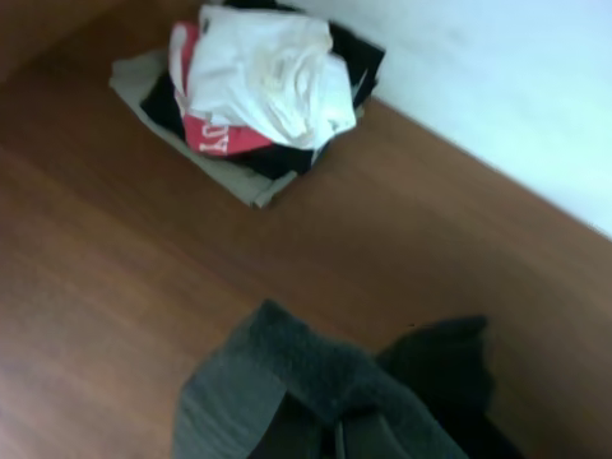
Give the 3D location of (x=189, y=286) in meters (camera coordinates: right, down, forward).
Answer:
(-0.144, 0.071, 0.525)

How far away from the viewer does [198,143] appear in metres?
0.569

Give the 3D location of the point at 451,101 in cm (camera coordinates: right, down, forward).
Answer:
(23.6, -20.7, 65.3)

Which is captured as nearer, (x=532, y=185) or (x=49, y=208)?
(x=49, y=208)

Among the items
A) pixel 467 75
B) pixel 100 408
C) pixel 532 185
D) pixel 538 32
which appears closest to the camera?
pixel 100 408

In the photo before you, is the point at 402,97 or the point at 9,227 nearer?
the point at 9,227

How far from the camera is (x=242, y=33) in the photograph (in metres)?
0.549

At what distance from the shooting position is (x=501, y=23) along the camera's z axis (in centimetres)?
52.6

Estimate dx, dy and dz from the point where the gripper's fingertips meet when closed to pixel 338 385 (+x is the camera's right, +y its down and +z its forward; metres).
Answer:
(0.001, -0.005, -0.019)

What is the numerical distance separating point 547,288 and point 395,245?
249 millimetres

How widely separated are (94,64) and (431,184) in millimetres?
554

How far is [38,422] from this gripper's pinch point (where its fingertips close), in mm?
473

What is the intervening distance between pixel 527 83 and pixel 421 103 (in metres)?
0.172

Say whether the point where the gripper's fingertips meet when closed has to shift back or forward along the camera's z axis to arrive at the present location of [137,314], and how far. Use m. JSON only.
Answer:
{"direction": "forward", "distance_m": 0.406}

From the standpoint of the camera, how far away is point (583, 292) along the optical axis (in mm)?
616

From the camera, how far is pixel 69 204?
54.8 cm

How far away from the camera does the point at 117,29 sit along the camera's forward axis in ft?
2.255

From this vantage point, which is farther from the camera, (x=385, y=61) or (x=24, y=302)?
(x=385, y=61)

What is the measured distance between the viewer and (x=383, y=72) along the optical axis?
0.684 meters

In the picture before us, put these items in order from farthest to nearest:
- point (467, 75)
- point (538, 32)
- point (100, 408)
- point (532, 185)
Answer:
point (532, 185), point (467, 75), point (538, 32), point (100, 408)

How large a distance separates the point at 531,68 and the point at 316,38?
0.299 meters

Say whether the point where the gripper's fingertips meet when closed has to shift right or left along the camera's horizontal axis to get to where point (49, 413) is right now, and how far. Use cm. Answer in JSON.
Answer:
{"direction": "left", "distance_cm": 27.1}

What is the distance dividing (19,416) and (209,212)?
300mm

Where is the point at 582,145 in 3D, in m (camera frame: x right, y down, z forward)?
(0.412, -0.125, 0.587)

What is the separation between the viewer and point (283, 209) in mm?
594

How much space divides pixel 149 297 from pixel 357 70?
440 millimetres

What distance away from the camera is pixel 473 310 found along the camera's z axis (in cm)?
57.3
